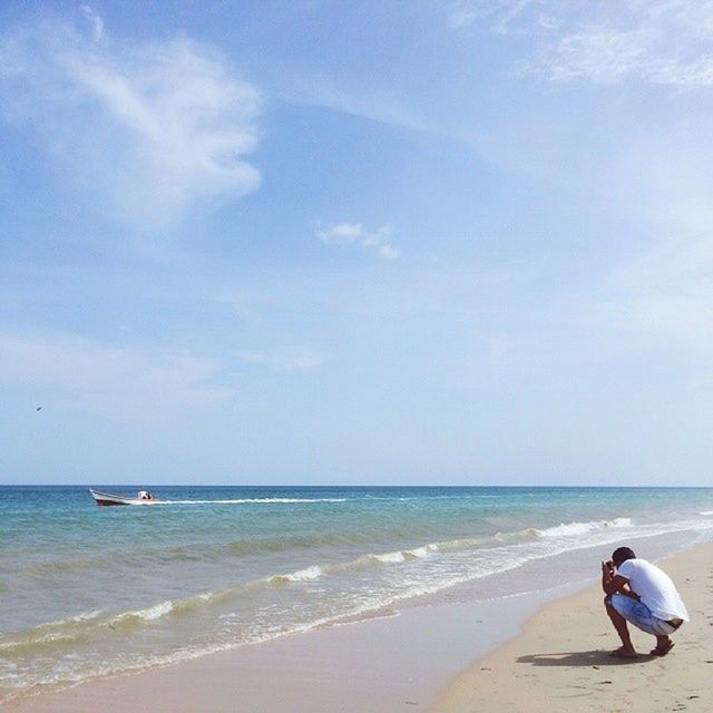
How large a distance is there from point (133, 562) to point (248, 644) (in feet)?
27.8

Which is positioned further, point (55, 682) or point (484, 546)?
point (484, 546)

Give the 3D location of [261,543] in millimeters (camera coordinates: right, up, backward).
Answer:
(-2562, -5020, -20906)

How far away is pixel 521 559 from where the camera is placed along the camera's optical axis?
18.5 meters

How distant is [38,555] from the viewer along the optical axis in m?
17.5

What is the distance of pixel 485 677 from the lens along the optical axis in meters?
7.16

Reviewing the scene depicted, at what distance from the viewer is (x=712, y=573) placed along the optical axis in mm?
14828

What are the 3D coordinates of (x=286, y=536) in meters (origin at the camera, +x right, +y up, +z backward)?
(-2.09, -5.41, -23.36)

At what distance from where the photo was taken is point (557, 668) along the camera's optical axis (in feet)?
23.9

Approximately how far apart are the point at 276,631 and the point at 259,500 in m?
71.3

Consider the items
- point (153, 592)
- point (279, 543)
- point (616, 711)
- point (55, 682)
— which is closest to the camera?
point (616, 711)

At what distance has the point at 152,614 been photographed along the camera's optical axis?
1056cm

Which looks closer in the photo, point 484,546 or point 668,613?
point 668,613

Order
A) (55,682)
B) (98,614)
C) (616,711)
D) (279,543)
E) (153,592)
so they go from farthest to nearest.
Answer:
(279,543) > (153,592) > (98,614) > (55,682) > (616,711)

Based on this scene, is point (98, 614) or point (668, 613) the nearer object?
point (668, 613)

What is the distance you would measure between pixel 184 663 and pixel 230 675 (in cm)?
77

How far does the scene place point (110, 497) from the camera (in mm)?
58156

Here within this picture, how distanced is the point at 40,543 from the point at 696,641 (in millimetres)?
18022

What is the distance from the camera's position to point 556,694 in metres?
6.33

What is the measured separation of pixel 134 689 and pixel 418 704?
255 cm

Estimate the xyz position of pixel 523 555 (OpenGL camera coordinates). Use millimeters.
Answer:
(4199, -5014, -19594)

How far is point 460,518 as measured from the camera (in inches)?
1441

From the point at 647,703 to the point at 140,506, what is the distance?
55.8m
